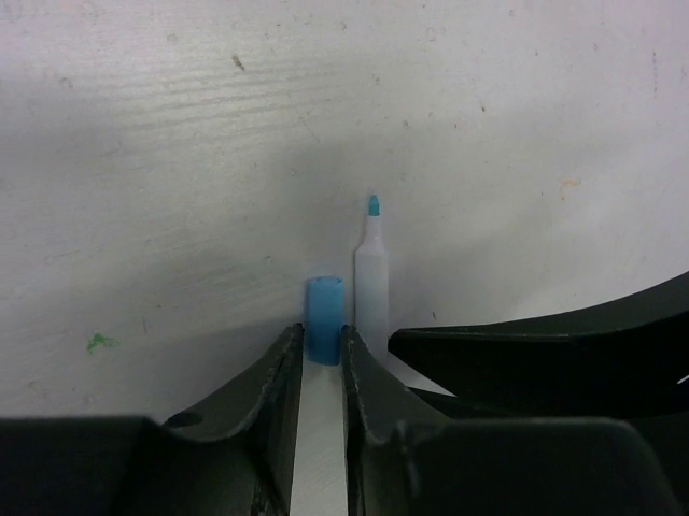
Q1. Depth check: which is nearer the camera, the short blue plastic cap seen at (324, 319) or the spot at (84, 144)?
A1. The spot at (84, 144)

Q2. As seen in the photo, which lies farther from the camera: the spot at (563, 254) or the spot at (17, 407)?
A2. The spot at (563, 254)

Q3. For my depth test, please say which of the spot at (621, 284) and the spot at (122, 46) is the farther object.
A3. The spot at (621, 284)

Q4. Find the distance between the spot at (129, 184) and the camera. Round it.
A4. 4 inches

